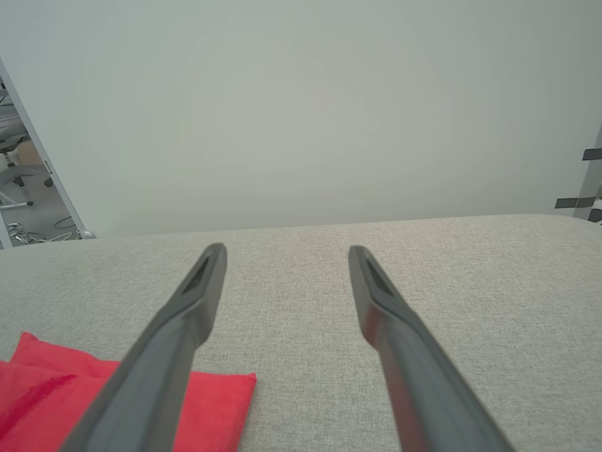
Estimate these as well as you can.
* **the garment located at <21, 395> depth from viewpoint:** 20.5cm
* **the spot at pixel <243, 375> camera range:** 23.8cm
* **camera range to the spot at pixel <394, 226>:** 44.8cm
* **the spot at pixel <141, 387> observed depth:** 5.9cm
* **deeper of the spot at pixel <170, 144> and the spot at pixel <460, 91>:** The spot at pixel <170, 144>
* **distance camera to the spot at pixel <508, 121>:** 55.2cm
